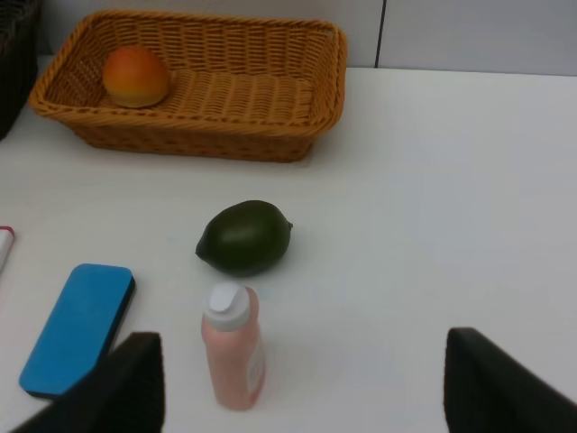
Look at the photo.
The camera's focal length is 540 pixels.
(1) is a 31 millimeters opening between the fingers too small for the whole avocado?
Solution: Yes.
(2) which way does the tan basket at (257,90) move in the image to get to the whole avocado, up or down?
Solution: down
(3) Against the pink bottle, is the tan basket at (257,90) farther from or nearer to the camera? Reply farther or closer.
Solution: farther
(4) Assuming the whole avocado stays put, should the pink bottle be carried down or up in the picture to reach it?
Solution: up
